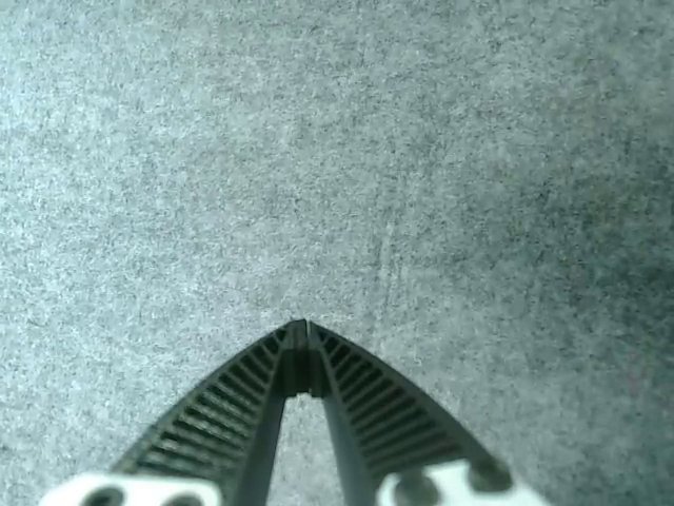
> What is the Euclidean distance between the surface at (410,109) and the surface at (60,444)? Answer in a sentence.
The distance from the surface at (410,109) to the surface at (60,444) is 290 mm.
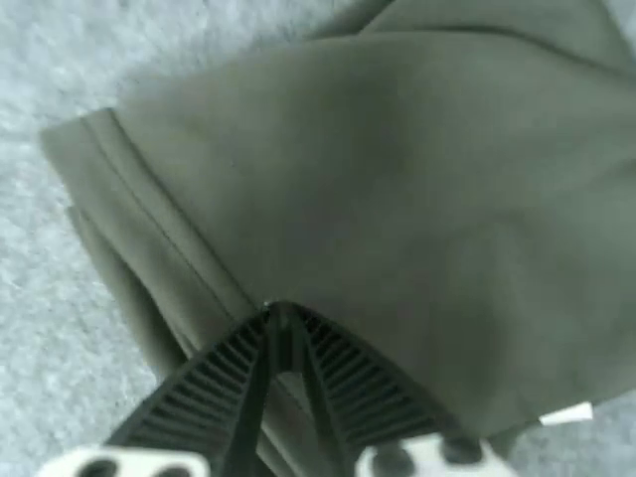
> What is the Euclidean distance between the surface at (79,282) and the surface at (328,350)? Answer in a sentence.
The distance from the surface at (79,282) to the surface at (328,350) is 103 mm.
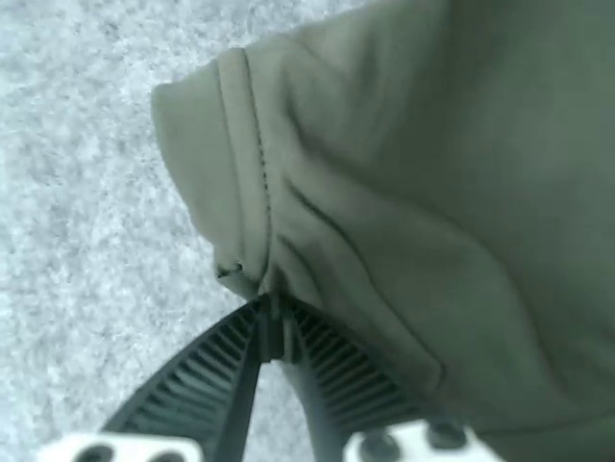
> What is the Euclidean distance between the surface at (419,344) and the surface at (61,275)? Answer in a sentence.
The distance from the surface at (419,344) to the surface at (61,275) is 114 mm.
